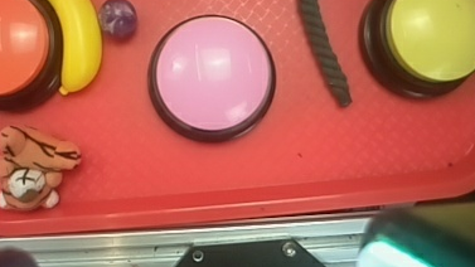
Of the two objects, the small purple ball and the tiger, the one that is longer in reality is the tiger.
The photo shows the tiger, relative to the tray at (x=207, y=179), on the left.
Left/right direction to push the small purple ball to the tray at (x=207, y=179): right.
